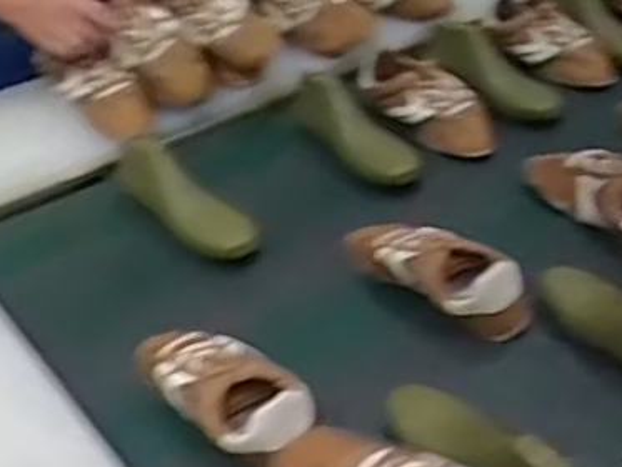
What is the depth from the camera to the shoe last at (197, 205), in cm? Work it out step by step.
Edge pixels: (120, 145), (249, 255)
Physical span across the view: about 21.2 cm
Span in pixels = sqrt((249 - 120)^2 + (255 - 145)^2) = 170 px
Focal length: about 930 px
Distance = focal length * physical span / span in pixels = 930 * 21.2 / 170 = 116.0 cm
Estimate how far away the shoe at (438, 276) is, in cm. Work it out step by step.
Edge pixels: (357, 229), (530, 325)
Physical span across the view: about 22.6 cm
Span in pixels = sqrt((530 - 357)^2 + (325 - 229)^2) = 198 px
Distance = focal length * physical span / span in pixels = 930 * 22.6 / 198 = 106.2 cm
